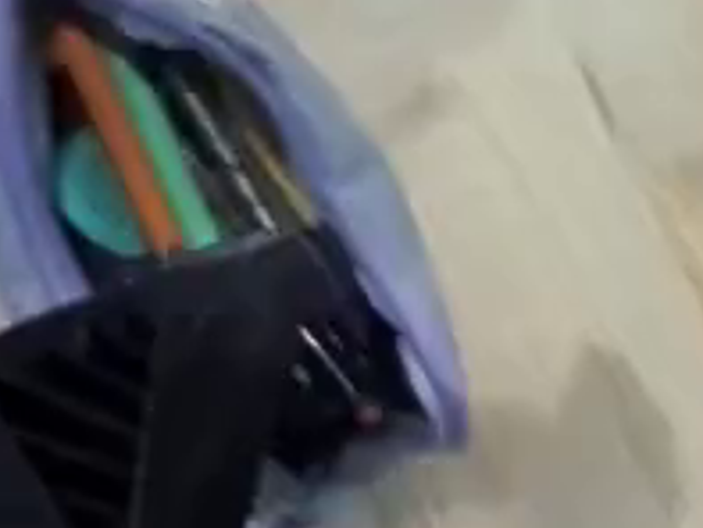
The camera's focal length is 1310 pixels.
(1) distance camera the spot at column 272, row 94
I need it in centimeters.
Solution: 34.9 centimetres
(2) What's the length of the vector from the spot at column 686, row 66 to the spot at column 447, row 465 in centimeters?
Solution: 16.7 centimetres
(3) Measure the straight-line distance from the spot at column 697, row 55 to the spot at column 501, row 437. I need it in centimeters.
Solution: 15.6 centimetres
(4) How far away from the viewer does the spot at column 501, row 437 sit in centimeters?
Solution: 44.8 centimetres
(5) Give the depth of the spot at column 48, row 73 relative to the camera. I need it in centimeters.
Solution: 39.9 centimetres
(6) What distance is the spot at column 697, row 55 from the camera at in centimeters?
Solution: 46.5 centimetres
(7) distance camera the spot at column 686, row 66
I need it in centimeters.
Solution: 46.4 centimetres
(8) Tell me the distance from the viewpoint to the spot at column 362, row 404. I need it in centimeters.
Solution: 40.6 centimetres
